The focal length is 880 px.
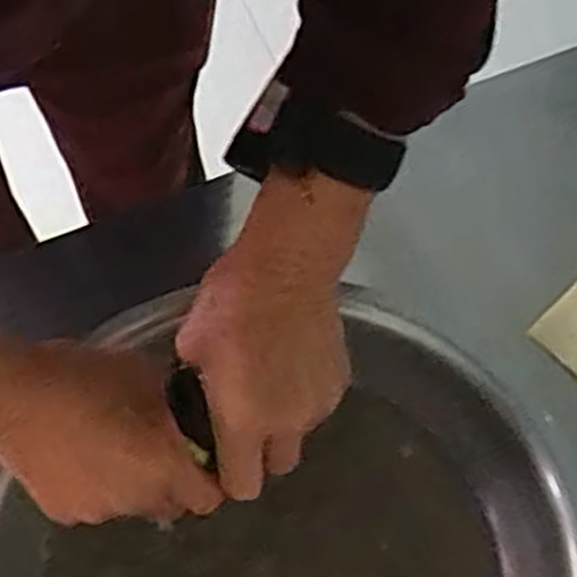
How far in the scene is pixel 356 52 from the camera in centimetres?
40.3

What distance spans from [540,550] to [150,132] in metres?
0.439

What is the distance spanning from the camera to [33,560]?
0.527 metres

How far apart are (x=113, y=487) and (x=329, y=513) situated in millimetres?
192

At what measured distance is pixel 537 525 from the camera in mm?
511

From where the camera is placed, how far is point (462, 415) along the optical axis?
0.537 meters

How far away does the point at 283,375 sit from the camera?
416 millimetres

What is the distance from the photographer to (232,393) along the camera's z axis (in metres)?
0.417

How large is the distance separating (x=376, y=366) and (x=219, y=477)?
6.34 inches

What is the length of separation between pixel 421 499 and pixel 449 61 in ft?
0.918

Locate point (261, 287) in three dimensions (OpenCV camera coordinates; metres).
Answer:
(-0.012, 0.001, 0.411)

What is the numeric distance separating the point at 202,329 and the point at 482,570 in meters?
0.247

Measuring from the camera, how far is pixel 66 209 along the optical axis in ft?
2.887

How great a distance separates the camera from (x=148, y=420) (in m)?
0.407

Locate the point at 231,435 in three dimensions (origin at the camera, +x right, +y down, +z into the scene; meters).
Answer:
(-0.028, 0.071, 0.418)

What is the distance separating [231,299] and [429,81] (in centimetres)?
13.0

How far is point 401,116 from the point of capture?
15.94 inches

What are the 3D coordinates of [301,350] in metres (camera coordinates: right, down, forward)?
(0.006, 0.030, 0.421)
